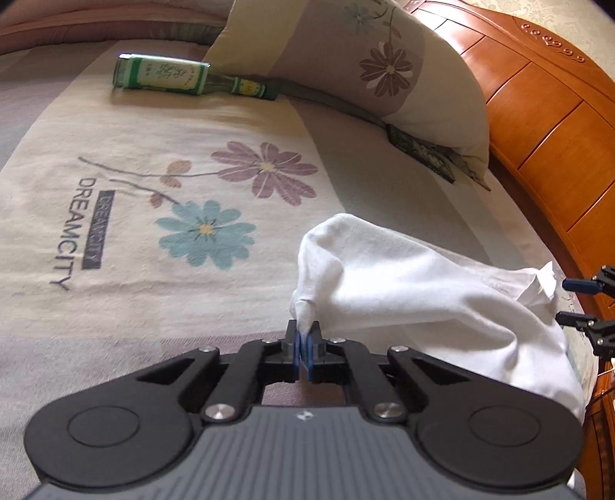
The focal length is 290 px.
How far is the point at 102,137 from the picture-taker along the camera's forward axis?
21.0 centimetres

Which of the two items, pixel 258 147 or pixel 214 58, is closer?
pixel 258 147

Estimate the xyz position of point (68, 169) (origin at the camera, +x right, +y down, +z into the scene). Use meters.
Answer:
(-0.202, -0.077, 0.173)

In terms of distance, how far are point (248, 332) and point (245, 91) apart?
346 mm

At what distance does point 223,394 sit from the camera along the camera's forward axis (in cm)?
6.5

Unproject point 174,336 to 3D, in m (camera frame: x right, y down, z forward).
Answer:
(-0.073, 0.044, 0.147)

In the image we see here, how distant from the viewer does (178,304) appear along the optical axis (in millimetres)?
160

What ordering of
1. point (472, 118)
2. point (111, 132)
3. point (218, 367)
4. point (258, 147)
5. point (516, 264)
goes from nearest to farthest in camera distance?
point (218, 367) < point (111, 132) < point (258, 147) < point (516, 264) < point (472, 118)

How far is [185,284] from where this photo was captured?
17.0 centimetres

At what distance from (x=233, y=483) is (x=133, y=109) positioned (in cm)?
35.6

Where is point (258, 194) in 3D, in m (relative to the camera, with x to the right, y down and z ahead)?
(-0.040, -0.057, 0.247)

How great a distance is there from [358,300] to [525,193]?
860 mm

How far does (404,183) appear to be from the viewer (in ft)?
1.253

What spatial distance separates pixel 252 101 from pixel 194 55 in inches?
8.88

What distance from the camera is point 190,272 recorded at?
176 millimetres

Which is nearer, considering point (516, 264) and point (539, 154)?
point (516, 264)

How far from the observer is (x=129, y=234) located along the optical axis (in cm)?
17.1

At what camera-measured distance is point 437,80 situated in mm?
437

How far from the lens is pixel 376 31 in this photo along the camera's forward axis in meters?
0.363

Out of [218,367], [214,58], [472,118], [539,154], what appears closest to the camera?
[218,367]

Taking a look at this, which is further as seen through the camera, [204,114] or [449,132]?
[449,132]

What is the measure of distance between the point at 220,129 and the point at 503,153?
35.75 inches

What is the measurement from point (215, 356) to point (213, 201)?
0.162 m
